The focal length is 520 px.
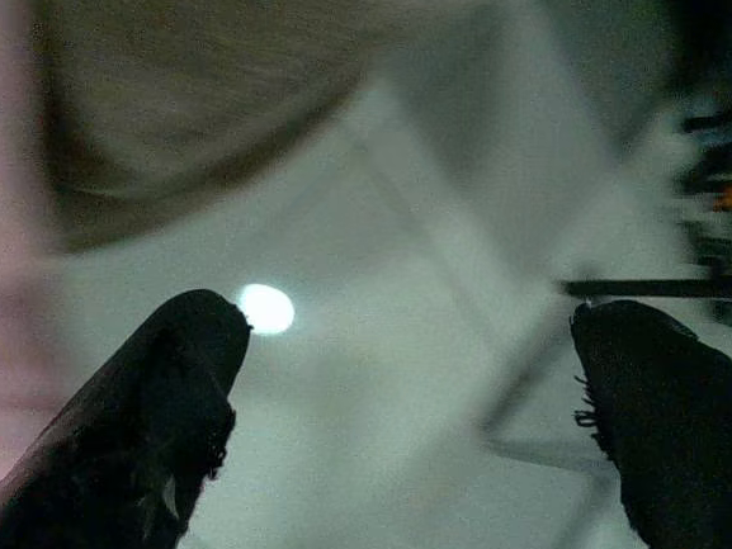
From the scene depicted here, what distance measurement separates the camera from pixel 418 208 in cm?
82.8

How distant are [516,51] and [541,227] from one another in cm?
31.6

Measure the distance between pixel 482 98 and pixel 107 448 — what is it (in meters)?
0.904

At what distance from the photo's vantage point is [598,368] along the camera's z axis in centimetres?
9.2

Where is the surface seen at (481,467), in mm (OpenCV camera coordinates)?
(196, 328, 875)

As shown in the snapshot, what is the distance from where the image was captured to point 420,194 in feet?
2.725

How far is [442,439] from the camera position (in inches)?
33.04

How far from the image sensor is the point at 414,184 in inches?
32.50

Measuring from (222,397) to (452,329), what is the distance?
0.788 meters

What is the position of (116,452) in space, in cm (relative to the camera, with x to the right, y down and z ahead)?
(-3.0, 2.2, 6.2)

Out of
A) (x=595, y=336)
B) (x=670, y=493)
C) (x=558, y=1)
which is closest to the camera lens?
(x=670, y=493)

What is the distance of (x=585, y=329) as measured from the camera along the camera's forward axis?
101mm

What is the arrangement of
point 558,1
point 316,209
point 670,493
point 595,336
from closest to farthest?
point 670,493 < point 595,336 < point 316,209 < point 558,1

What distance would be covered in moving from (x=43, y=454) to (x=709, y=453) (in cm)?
8.1

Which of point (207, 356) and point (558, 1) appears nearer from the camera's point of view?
point (207, 356)

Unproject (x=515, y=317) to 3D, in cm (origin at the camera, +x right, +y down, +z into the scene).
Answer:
(26.5, 7.7, 91.1)

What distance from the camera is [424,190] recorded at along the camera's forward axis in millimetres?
833

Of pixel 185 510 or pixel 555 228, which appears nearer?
pixel 185 510

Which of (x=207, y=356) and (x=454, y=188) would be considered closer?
(x=207, y=356)

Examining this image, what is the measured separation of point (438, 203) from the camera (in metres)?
0.843

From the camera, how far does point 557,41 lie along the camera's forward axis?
0.946m

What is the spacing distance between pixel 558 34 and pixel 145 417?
106.9cm

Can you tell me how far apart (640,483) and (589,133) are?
1.039m
